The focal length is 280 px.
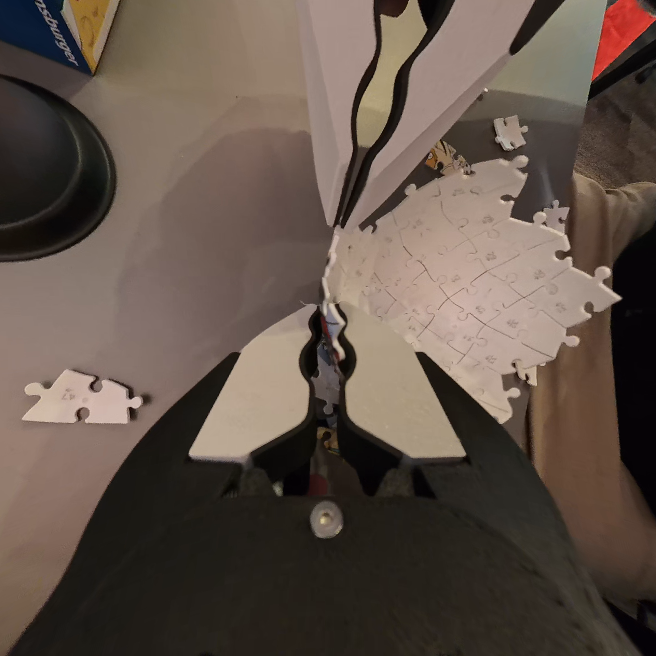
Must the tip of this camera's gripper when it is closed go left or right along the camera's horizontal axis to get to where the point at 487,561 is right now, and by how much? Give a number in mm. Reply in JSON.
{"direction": "right", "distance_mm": 25}

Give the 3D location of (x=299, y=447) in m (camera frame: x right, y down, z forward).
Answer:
(-0.007, 0.031, 0.070)

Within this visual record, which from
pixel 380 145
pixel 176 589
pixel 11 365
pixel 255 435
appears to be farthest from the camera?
pixel 11 365

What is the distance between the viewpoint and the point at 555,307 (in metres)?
0.144

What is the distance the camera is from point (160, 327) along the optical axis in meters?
0.145

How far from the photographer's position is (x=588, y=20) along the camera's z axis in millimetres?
289

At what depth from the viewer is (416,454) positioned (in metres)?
0.063

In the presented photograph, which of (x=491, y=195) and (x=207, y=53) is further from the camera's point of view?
(x=207, y=53)

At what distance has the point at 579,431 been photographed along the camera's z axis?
24.0 cm

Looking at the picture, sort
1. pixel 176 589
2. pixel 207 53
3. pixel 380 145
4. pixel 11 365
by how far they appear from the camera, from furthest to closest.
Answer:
pixel 207 53, pixel 11 365, pixel 380 145, pixel 176 589

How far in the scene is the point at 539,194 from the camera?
0.791 ft

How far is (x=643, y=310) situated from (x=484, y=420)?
29.7cm

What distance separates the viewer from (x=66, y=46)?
132 millimetres

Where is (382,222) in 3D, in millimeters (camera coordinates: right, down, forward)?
(29, -56, 147)

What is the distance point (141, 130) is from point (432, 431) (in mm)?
203

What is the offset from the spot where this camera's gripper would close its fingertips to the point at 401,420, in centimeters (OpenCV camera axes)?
(1.9, 3.4, -7.2)

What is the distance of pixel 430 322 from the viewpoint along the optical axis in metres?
0.170

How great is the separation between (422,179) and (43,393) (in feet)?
0.843

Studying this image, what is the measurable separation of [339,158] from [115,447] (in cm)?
16.2

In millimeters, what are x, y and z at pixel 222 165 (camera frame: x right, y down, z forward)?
(-62, -96, 162)

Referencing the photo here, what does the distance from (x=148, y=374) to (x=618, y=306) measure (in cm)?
39.0

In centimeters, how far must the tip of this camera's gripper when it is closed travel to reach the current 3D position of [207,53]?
17.3

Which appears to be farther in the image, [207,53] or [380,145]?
[207,53]

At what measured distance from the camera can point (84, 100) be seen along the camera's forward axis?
0.473 feet

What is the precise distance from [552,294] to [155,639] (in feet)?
0.613

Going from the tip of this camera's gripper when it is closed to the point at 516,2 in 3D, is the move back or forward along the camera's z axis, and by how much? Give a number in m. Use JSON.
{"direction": "back", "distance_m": 0.075}

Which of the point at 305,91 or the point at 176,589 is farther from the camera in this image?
the point at 305,91
